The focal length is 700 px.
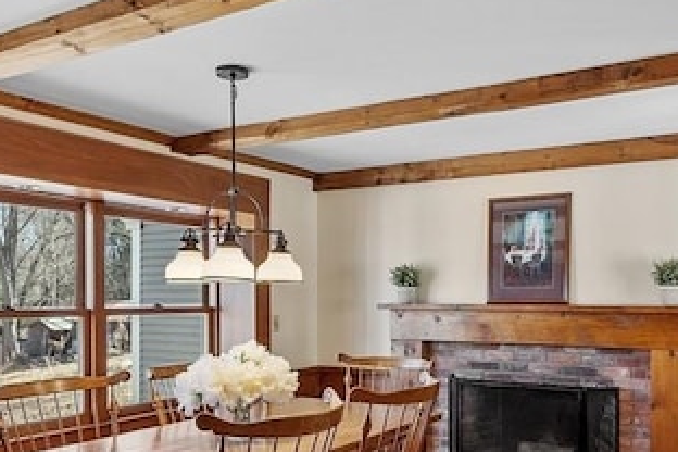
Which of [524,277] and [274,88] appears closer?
[274,88]

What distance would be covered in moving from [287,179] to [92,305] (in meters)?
1.79

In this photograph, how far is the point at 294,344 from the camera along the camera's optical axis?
5.34 meters

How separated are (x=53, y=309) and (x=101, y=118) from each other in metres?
1.11

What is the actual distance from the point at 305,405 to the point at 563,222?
2.13 meters

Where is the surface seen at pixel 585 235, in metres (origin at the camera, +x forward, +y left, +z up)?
(4.47, -1.62, -0.07)

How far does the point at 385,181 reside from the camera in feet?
17.3

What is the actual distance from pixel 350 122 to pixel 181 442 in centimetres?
184

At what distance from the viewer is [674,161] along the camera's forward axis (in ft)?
13.8

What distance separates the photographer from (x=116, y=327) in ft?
14.4

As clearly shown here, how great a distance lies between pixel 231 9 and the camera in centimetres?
222

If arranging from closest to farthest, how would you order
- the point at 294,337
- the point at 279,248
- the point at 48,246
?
the point at 279,248, the point at 48,246, the point at 294,337

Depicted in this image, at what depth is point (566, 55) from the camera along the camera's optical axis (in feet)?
9.46

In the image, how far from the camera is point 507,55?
2906mm

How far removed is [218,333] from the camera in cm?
504

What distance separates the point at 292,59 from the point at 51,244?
6.55 ft

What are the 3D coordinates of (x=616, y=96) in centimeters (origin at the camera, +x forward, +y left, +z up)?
(340, -137, 63)

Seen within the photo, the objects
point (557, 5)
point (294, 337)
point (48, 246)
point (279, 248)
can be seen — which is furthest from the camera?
point (294, 337)

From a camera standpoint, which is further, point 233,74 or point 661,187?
point 661,187

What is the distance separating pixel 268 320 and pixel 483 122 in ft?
6.89

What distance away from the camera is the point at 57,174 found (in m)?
3.74

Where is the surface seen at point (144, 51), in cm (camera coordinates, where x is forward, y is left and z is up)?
(297, 78, 71)

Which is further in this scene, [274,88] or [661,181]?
[661,181]
